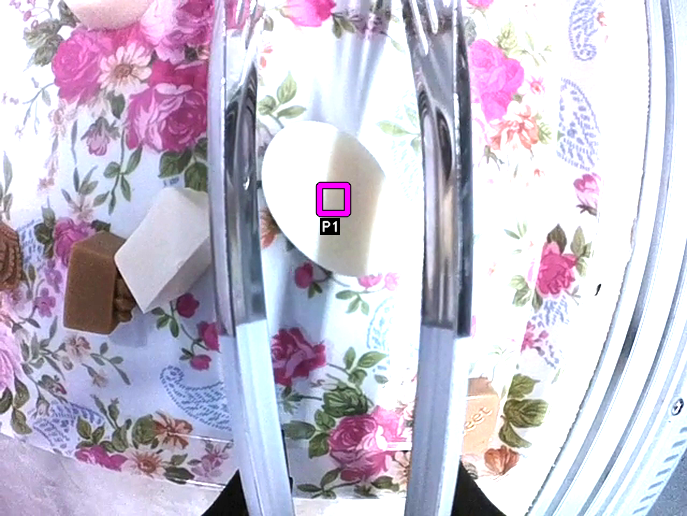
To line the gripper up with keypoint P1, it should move 0.1 inches to the left and 2.4 inches up.
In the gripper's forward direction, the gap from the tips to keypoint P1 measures 0.8 inches.
